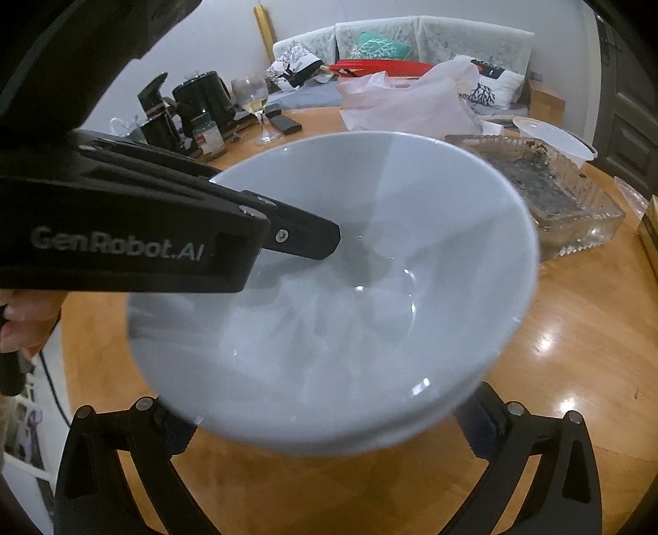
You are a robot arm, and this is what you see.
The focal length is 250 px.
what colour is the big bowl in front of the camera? White
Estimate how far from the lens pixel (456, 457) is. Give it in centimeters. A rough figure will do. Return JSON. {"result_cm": 9}
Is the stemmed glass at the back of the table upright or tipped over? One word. Upright
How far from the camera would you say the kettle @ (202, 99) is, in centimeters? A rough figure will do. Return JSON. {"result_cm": 40}
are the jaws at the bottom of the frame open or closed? Open, spread wide apart
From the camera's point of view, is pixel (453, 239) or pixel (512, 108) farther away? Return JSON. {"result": "pixel (512, 108)"}
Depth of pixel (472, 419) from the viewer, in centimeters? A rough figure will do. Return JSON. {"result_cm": 7}
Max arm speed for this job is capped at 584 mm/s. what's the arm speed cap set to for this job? The arm speed cap is 584 mm/s.
